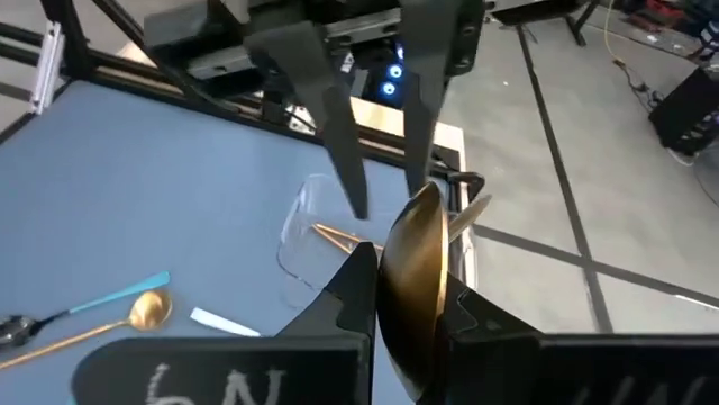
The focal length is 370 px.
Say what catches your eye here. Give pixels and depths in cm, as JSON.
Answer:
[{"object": "gold spoon", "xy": [411, 271], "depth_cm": 7.8}]

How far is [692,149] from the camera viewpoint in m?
2.811

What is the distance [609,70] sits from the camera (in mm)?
3612

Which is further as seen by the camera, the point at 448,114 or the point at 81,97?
the point at 448,114

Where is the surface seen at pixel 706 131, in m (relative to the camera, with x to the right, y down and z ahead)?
(2.609, -0.511, 2.703)

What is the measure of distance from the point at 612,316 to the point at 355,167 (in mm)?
2042

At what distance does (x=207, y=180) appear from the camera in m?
0.603

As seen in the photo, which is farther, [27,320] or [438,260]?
[27,320]

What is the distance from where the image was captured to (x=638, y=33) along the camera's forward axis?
4.496 meters

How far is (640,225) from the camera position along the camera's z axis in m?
2.182

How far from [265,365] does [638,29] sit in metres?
6.097

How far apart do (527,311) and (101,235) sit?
1.620 metres

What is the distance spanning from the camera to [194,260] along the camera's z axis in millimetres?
513

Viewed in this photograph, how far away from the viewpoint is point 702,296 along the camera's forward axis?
6.311 ft

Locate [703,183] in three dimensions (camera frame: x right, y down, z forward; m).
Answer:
(2.554, -0.115, 2.662)

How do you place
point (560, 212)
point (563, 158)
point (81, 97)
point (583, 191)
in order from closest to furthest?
point (81, 97) < point (560, 212) < point (583, 191) < point (563, 158)

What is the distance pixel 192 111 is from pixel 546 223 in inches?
74.86

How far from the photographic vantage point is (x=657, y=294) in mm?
1859
